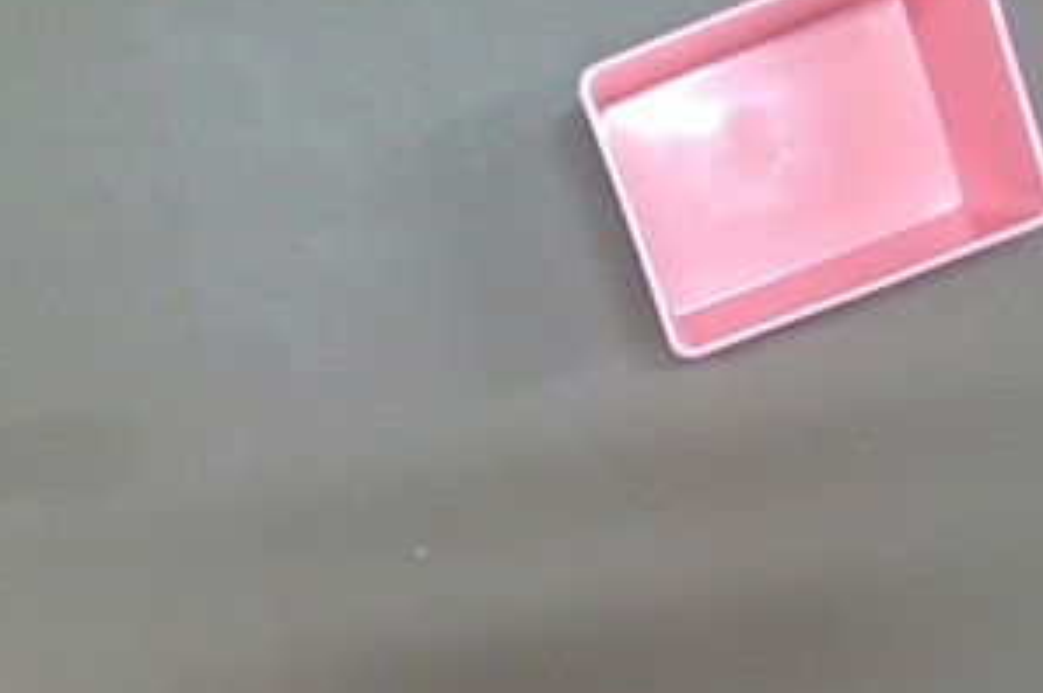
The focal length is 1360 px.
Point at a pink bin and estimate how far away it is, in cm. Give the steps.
Location: (831, 138)
Edges: (625, 216), (1016, 65)
Apparent size = sqrt((1016 - 625)**2 + (216 - 65)**2) = 419 px
Real size ~ 15.2 cm
Depth = focal length * real size / apparent size = 1360 * 15.2 / 419 = 49.3 cm
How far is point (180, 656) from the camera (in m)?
0.59
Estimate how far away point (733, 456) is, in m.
0.56
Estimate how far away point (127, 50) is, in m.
0.54
